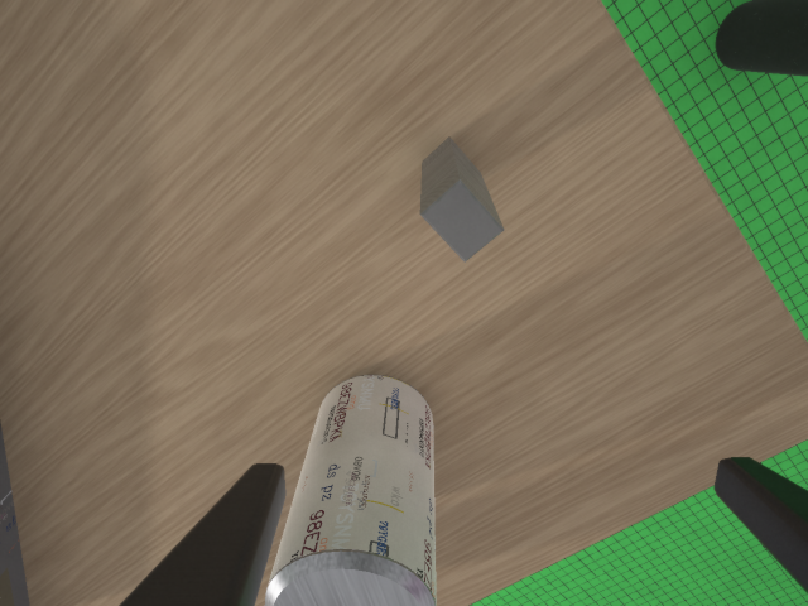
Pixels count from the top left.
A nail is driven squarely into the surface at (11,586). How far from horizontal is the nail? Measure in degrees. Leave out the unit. 0
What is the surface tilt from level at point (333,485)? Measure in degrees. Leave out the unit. 90
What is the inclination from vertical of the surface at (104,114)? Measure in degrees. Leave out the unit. 90
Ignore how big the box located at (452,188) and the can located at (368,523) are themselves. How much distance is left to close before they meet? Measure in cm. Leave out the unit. 10.4
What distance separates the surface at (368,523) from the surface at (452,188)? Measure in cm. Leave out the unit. 12.8
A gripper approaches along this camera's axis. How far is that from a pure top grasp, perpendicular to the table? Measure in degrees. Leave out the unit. 26
